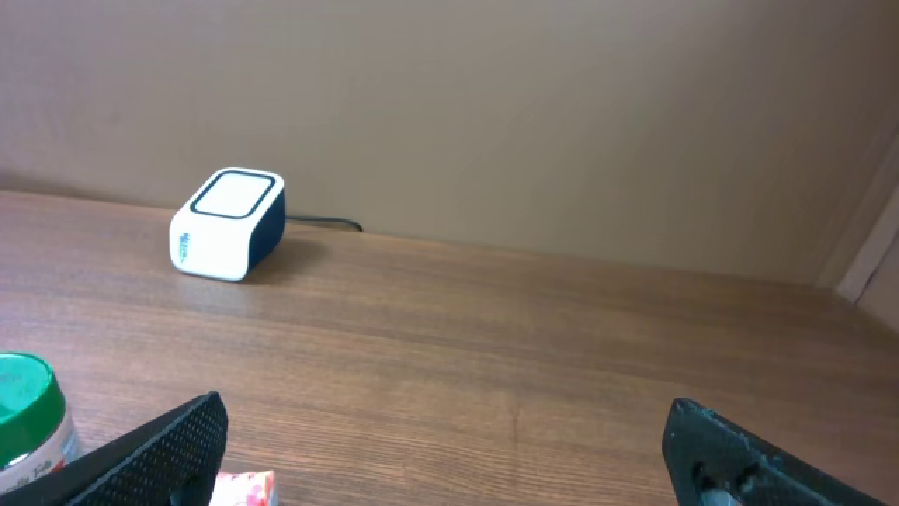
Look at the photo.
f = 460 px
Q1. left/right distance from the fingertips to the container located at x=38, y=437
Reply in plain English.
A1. Best guess: 19.4 centimetres left.

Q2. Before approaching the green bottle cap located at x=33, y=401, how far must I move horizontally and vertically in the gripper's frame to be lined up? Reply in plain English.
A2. It's 19.5 centimetres left and 8.1 centimetres down.

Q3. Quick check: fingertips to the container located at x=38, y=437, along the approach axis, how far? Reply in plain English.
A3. 8.6 centimetres ahead.

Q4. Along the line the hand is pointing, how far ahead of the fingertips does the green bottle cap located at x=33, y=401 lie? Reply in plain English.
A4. Looks like 9.1 centimetres.

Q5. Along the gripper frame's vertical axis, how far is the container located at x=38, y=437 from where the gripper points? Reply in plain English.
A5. Moving 9.9 centimetres down aligns it.

